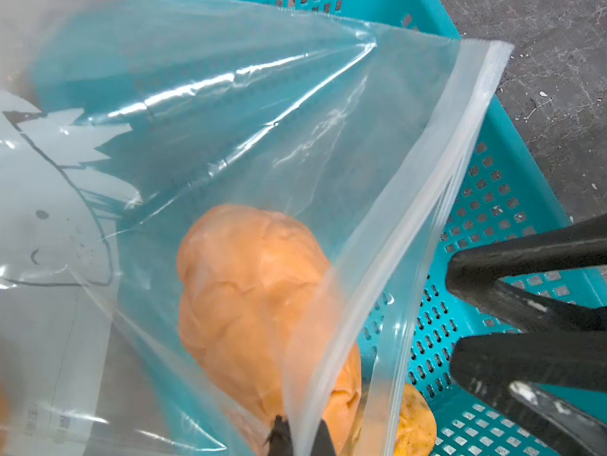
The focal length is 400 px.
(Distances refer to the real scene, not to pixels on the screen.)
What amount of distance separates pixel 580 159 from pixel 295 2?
34.0 centimetres

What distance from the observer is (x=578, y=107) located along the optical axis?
0.435 meters

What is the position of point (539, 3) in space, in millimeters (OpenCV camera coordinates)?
(276, -247, 463)

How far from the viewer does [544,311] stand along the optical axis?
133mm

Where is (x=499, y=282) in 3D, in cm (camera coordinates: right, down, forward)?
(6.2, 1.6, 12.5)

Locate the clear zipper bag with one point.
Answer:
(166, 87)

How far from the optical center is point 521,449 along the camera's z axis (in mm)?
262

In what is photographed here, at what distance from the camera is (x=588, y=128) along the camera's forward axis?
431mm

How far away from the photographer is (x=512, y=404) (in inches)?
4.43

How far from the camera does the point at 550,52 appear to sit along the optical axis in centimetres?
44.7

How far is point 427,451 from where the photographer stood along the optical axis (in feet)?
0.811

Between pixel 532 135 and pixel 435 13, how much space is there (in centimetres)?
18.9

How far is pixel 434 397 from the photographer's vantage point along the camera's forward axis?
0.315 m
